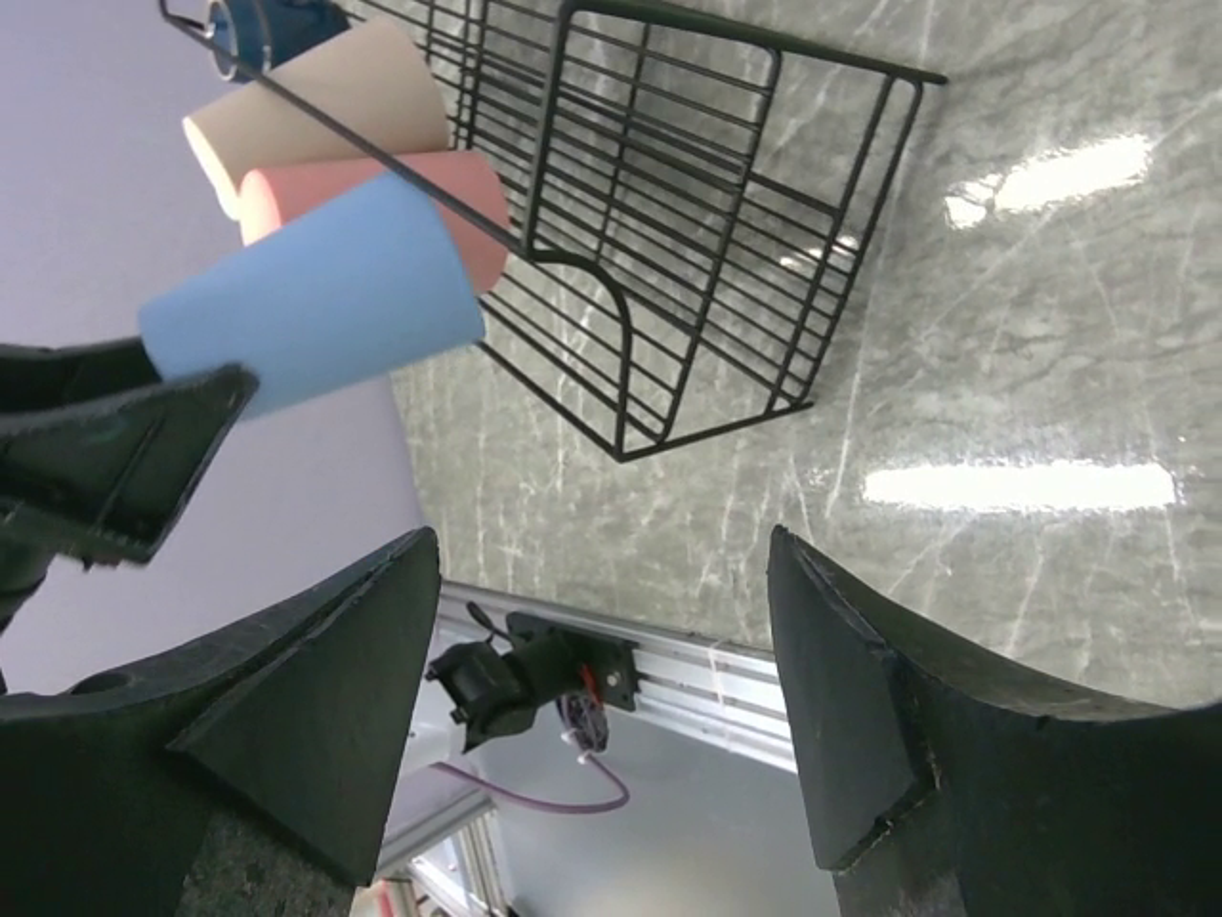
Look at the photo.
1. teleop here, will the blue cup at pixel (358, 291) fit between the pads at 0.13 metres open?
yep
2. What would a ruler say the blue cup at pixel (358, 291) is, lengthwise, in m?
about 0.130 metres
3. i need the depth for the salmon-pink cup at pixel (281, 191)
(in m)
about 0.379 metres
